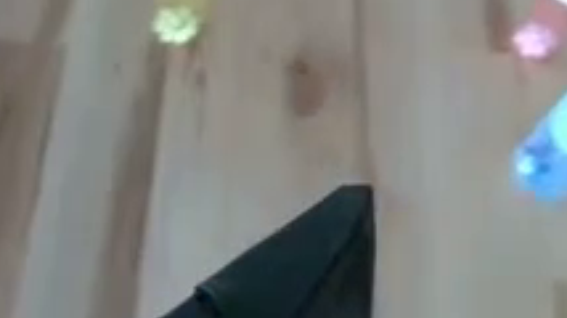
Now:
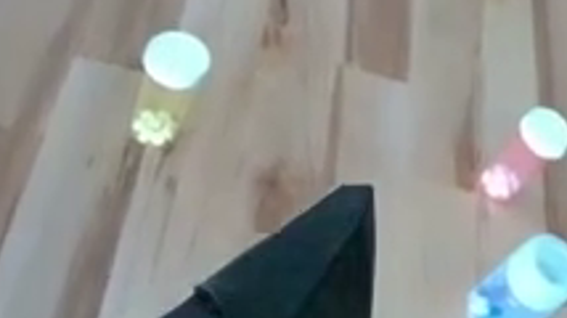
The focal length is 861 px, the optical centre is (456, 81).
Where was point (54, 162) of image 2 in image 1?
[82, 72]
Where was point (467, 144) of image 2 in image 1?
[497, 8]
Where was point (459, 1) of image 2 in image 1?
out of view
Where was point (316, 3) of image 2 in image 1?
out of view
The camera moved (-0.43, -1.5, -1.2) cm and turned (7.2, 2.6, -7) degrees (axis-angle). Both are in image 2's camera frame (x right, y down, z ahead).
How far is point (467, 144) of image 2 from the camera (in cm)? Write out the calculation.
In image 1: (497, 8)
Lens distortion: small
With the camera's turn undone = (497, 8) rotated by (-7.2, -2.6, 7) degrees = (460, 119)
Disparity in y = 119 - 144 = -25 px
Pixels from centre = 119 - 81 = 38 px
Depth = (focal length * move down - pixels from centre * move ahead) / disparity = (861 * (-1.5) - 38 * (-1.2)) / (-25) = (-1291.5 - (-45.6)) / (-25) = -1245.9 / (-25) = 49.8 cm
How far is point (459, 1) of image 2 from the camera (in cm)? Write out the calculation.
In image 1: out of view, so can't triangulate
Estimated depth ~ 56.4 cm
